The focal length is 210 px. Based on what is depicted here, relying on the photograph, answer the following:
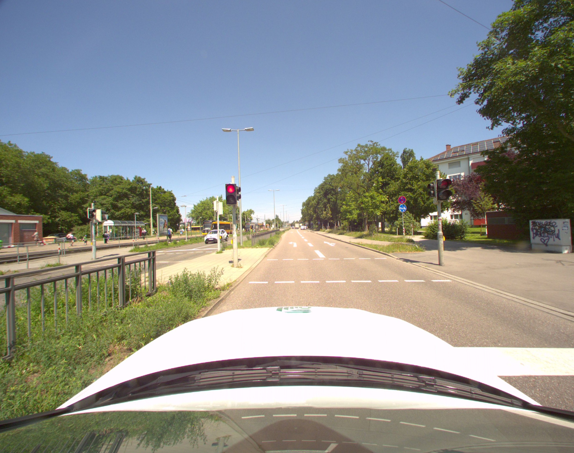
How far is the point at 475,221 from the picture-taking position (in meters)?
40.8

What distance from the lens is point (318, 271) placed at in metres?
7.37

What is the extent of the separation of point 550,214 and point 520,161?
311cm

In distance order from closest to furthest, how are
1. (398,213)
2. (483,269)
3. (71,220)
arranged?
(483,269) < (398,213) < (71,220)

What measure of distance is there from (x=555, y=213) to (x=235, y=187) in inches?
609

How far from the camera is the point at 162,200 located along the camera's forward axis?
64717mm

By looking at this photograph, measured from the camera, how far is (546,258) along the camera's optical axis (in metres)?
7.71

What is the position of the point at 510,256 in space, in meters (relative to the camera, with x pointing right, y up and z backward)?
(8.59, -1.19, -8.42)

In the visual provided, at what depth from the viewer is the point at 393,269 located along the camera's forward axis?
24.0ft

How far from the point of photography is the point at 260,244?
51.2ft

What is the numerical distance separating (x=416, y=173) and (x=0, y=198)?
241 feet

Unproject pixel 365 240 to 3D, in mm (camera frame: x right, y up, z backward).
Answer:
(6742, -1353, -19374)

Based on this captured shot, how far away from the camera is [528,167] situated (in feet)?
37.7

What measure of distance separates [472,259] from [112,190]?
64.3 m

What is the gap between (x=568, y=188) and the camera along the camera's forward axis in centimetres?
960

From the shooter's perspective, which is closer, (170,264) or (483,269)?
(483,269)

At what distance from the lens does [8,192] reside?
43.3 metres

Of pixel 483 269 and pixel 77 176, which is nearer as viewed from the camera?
pixel 483 269

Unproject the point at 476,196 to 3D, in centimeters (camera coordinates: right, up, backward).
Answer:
(2227, 345, -2584)

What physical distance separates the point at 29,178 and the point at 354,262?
68528 mm

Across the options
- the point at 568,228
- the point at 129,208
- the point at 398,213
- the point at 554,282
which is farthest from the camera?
the point at 129,208

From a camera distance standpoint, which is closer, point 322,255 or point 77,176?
point 322,255

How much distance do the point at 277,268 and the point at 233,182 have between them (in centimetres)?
354
